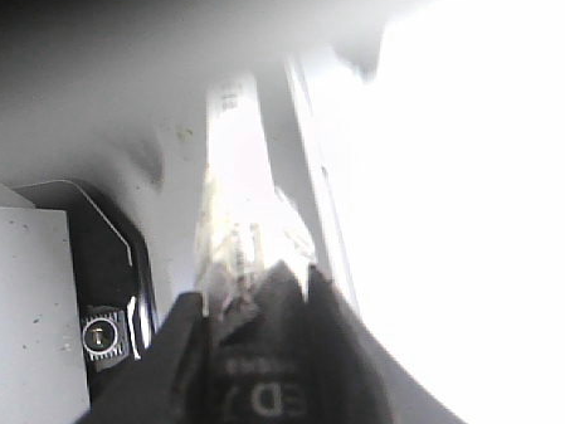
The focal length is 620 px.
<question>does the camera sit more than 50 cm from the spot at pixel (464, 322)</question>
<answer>No</answer>
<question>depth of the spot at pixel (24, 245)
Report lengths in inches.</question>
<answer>30.6 in</answer>
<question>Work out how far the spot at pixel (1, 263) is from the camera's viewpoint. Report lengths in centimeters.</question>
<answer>71.8 cm</answer>
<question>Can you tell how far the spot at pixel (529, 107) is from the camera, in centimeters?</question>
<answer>32.3 cm</answer>
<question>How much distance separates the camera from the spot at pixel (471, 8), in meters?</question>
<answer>0.345 m</answer>
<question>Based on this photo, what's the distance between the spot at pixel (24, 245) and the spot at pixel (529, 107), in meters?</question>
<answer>0.648 m</answer>
